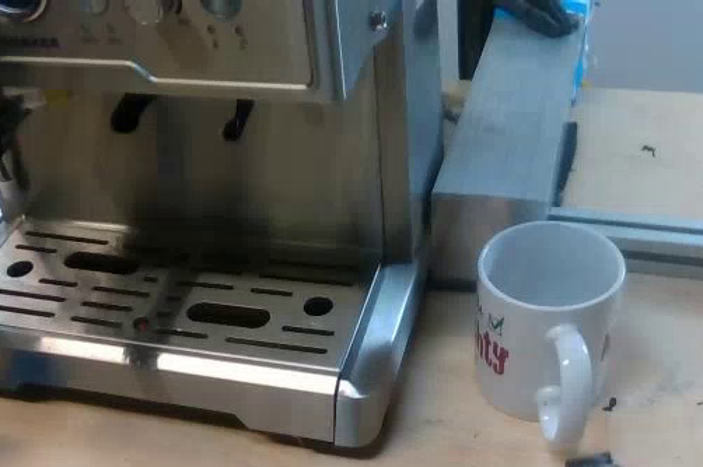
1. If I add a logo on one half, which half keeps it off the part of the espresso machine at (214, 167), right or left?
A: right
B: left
A
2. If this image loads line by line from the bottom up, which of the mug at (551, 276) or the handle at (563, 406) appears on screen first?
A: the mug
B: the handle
B
